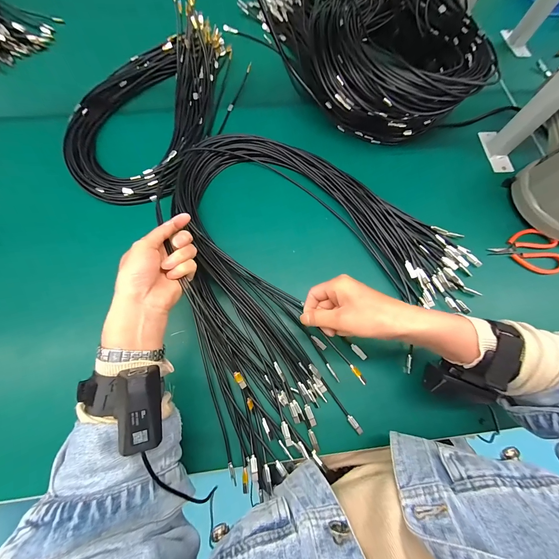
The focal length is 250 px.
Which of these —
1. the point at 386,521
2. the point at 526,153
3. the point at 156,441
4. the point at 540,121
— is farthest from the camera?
the point at 526,153

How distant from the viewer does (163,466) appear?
0.800 feet

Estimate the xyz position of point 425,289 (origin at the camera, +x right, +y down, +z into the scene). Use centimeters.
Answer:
(22.4, 1.6, 37.8)

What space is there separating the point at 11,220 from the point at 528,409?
36.70 inches

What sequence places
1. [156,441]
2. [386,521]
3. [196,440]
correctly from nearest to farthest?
[386,521], [156,441], [196,440]

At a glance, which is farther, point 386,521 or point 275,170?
point 275,170

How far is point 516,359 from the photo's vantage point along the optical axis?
0.233 m

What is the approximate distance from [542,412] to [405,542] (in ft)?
0.607

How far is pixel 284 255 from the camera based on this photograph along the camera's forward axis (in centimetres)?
44.0

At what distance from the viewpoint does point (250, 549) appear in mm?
184

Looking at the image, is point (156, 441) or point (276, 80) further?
point (276, 80)

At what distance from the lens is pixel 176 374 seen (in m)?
0.371

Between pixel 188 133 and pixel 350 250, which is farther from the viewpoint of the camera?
pixel 188 133

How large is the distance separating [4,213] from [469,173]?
0.993 meters

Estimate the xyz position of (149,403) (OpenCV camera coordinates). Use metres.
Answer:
(-0.110, 0.105, 0.210)

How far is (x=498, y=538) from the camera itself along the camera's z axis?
16.4 cm

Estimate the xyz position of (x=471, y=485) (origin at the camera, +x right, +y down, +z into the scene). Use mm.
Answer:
(151, 162, 194)

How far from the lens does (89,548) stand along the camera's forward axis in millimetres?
196

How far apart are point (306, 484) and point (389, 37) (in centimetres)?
86.2

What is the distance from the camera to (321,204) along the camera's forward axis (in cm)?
43.7

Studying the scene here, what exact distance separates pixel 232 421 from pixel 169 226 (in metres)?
0.260

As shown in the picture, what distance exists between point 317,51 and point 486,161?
0.379m

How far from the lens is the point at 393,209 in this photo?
41.1 cm
